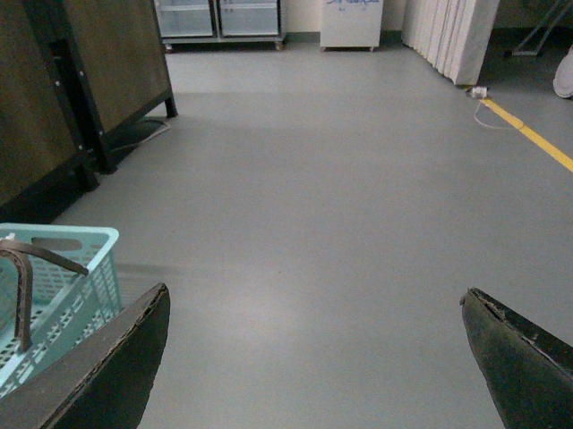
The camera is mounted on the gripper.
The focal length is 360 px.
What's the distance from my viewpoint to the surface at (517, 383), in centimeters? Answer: 7.9 cm.
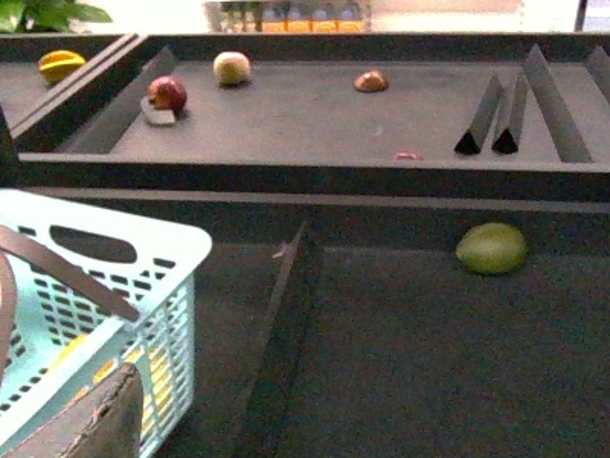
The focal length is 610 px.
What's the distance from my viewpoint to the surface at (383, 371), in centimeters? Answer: 66.5 cm.
